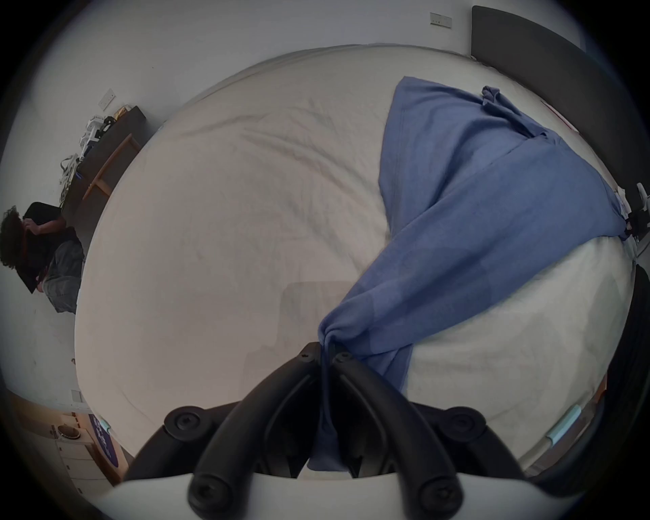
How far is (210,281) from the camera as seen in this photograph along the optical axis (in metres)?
0.137

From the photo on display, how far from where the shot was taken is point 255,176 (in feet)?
0.582

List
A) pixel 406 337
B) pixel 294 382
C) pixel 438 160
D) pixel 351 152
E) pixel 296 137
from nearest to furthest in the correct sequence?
pixel 294 382
pixel 406 337
pixel 438 160
pixel 351 152
pixel 296 137

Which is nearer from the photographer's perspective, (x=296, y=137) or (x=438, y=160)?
(x=438, y=160)

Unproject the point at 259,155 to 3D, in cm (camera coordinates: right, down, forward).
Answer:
(-7.7, -12.2, 19.4)

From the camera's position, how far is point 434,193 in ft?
0.411

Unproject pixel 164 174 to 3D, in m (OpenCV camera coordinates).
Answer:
(-0.302, -0.163, 0.254)

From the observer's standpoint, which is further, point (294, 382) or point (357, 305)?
point (357, 305)

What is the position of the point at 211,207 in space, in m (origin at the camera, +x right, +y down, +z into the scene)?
(-0.120, -0.056, 0.174)

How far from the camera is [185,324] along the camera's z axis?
12.6 centimetres

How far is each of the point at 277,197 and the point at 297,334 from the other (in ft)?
0.371

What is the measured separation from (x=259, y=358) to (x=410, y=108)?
0.315 meters

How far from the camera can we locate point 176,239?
0.167m

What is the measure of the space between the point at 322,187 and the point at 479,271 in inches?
5.47

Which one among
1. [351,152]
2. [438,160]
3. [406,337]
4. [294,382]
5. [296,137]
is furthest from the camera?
[296,137]

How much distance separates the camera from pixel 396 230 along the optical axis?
4.82 inches

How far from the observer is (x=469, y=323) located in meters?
0.105

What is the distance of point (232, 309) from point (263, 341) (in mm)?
34

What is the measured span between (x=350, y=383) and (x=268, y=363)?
0.195 feet

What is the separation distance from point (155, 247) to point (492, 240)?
1.101 feet

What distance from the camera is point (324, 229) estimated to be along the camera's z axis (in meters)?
0.136

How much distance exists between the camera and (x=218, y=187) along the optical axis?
0.609 ft

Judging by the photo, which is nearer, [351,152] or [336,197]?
[336,197]
